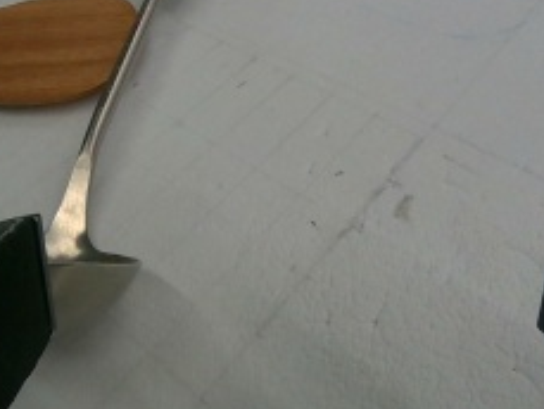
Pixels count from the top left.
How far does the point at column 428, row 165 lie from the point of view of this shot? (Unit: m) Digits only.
0.181

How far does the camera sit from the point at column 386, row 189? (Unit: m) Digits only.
0.176

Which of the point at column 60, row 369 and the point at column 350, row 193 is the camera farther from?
point at column 350, row 193

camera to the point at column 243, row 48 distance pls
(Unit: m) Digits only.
0.224

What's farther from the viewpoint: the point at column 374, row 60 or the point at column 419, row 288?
point at column 374, row 60

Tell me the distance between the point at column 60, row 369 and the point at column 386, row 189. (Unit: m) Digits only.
0.115

